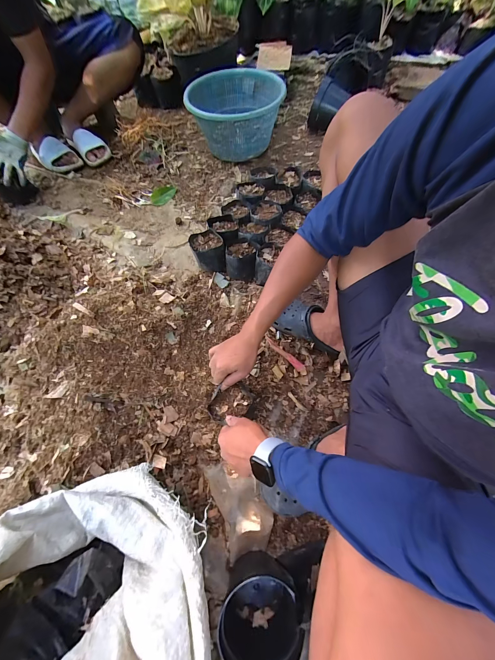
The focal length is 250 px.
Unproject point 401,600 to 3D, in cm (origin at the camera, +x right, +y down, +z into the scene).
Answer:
(14.9, 26.2, 24.4)

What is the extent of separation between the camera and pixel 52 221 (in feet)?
3.021

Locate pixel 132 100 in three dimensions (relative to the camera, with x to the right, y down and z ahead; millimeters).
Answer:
(-593, -1180, 1292)

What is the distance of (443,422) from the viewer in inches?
10.88

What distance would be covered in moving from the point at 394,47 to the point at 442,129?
167.2 centimetres

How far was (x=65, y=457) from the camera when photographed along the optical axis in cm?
50.7

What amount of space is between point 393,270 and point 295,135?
1086 millimetres

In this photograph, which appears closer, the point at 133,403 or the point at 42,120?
the point at 133,403

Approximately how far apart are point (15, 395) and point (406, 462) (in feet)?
2.697

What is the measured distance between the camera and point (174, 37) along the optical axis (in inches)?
43.19

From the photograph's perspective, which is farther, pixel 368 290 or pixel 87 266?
pixel 87 266

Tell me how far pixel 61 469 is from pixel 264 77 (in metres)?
1.465

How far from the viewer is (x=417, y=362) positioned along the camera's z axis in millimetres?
290

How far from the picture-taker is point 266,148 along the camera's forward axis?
1.092 m

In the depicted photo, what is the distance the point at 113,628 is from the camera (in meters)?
0.352

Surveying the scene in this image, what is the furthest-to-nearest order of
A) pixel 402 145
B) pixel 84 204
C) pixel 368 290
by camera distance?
pixel 84 204 → pixel 368 290 → pixel 402 145

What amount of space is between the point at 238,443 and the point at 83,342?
1.478 ft

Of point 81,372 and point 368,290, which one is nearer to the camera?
point 368,290

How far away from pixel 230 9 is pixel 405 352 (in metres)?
1.879

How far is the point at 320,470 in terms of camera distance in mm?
322

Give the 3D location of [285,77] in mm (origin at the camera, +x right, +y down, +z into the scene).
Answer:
(198, -1302, 1296)

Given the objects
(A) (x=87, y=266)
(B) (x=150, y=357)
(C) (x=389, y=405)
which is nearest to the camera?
(C) (x=389, y=405)

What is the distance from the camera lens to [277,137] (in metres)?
1.178
